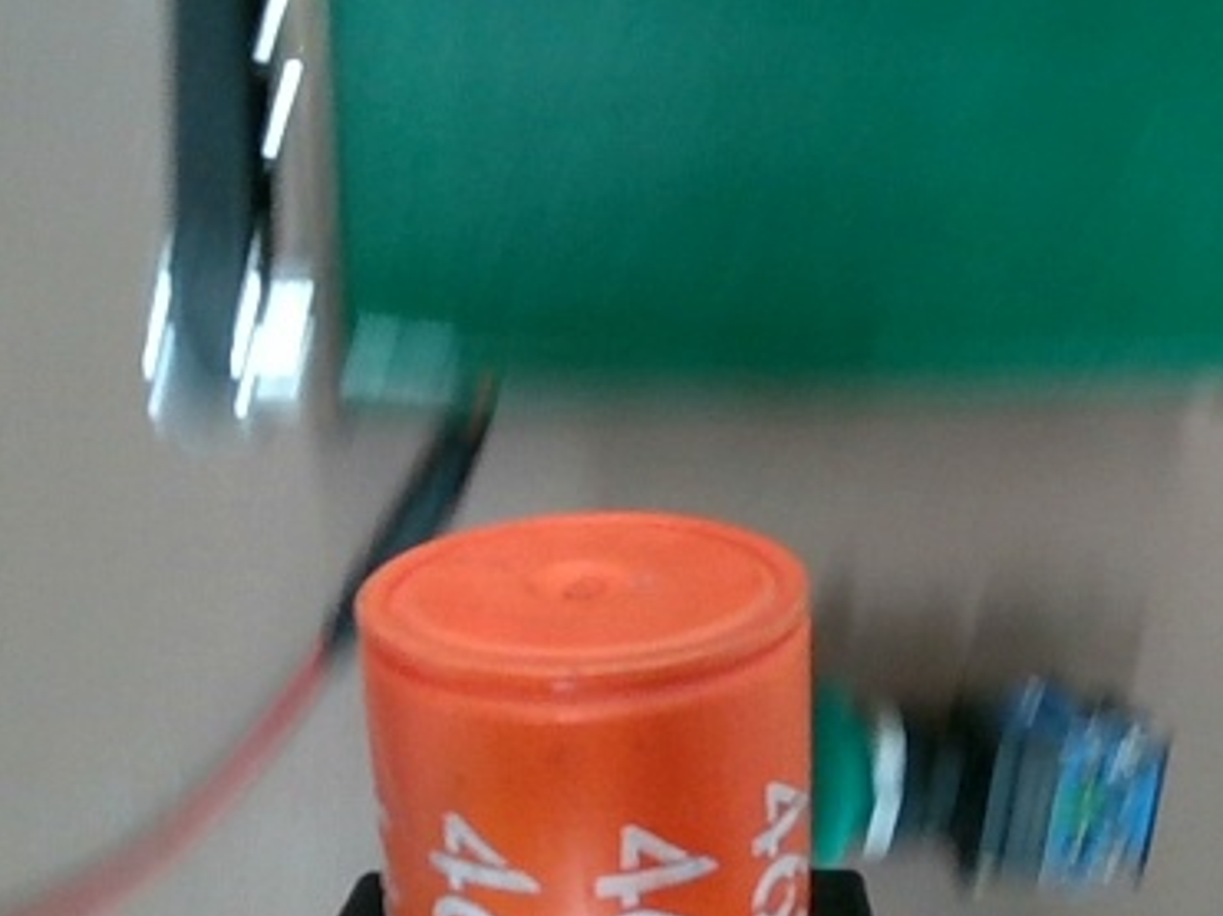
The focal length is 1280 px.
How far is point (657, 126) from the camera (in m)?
0.19
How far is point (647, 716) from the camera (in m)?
0.11
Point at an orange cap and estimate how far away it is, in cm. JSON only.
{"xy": [591, 673], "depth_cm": 10.9}
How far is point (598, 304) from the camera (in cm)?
19.7
